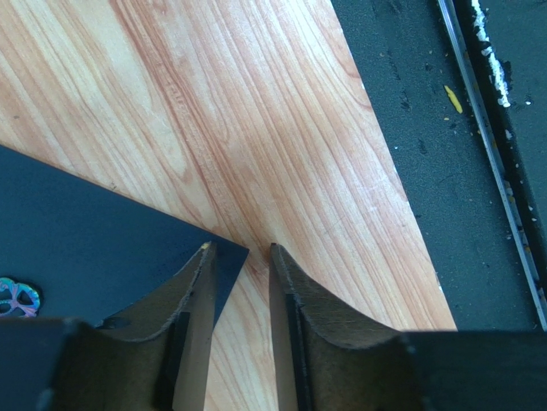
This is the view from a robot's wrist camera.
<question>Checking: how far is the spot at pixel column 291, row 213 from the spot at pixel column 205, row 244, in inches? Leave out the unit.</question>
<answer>1.4</answer>
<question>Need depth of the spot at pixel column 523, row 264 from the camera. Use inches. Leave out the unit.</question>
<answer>6.7</answer>
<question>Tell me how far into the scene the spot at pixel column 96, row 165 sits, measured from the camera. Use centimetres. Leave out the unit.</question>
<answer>14.4</answer>
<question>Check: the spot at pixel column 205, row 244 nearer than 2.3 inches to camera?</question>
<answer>No.</answer>
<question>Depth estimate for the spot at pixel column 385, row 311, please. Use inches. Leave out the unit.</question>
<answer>6.3</answer>
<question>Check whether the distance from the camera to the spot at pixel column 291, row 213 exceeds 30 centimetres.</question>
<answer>No.</answer>
